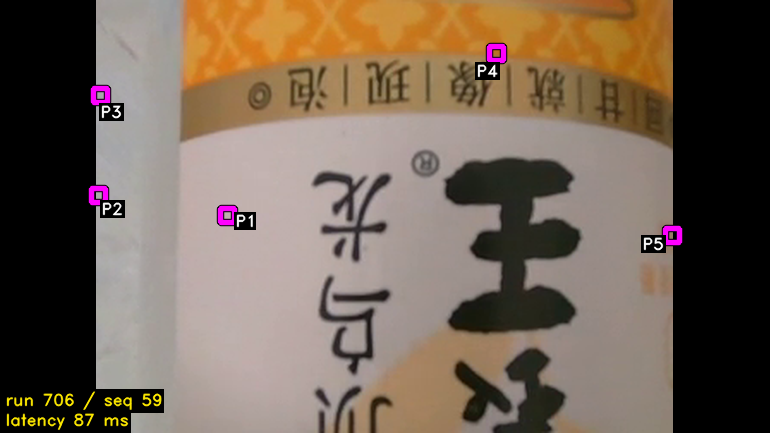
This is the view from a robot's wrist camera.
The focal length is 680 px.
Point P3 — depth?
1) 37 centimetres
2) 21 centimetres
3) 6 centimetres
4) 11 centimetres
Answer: 2)
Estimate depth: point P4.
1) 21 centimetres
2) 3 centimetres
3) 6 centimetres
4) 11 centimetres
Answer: 3)
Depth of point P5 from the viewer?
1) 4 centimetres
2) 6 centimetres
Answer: 2)
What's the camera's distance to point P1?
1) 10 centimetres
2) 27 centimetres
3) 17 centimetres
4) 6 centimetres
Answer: 4)
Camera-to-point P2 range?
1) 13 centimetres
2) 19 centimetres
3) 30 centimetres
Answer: 2)
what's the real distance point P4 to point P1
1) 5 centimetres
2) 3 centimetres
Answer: 2)
